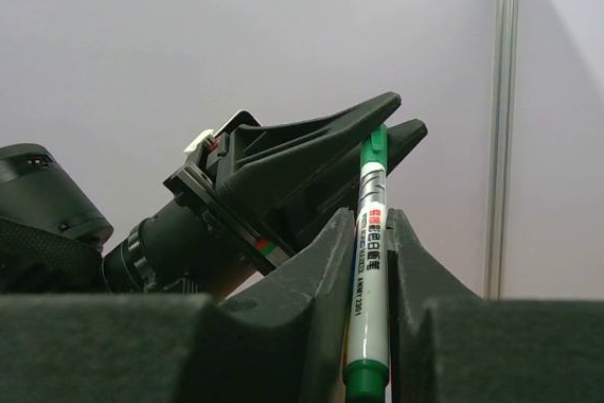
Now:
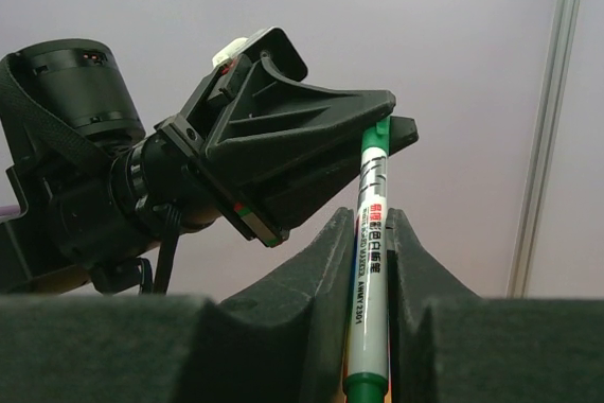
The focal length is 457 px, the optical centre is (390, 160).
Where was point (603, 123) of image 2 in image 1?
[552, 150]
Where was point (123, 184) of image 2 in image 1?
moved
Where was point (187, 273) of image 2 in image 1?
hidden
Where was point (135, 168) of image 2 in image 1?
moved
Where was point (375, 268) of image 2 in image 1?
moved
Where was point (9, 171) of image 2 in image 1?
moved
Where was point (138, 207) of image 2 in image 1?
moved
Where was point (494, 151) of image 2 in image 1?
[450, 188]
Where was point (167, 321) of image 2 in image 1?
on the gripper
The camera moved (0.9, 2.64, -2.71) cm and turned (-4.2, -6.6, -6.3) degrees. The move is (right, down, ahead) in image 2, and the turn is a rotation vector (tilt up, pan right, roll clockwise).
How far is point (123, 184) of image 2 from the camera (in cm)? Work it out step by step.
In image 1: it moved, so can't triangulate
Depth ~ 23.9 cm
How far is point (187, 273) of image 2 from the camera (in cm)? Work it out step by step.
In image 1: hidden, so can't triangulate
Depth ~ 64.0 cm
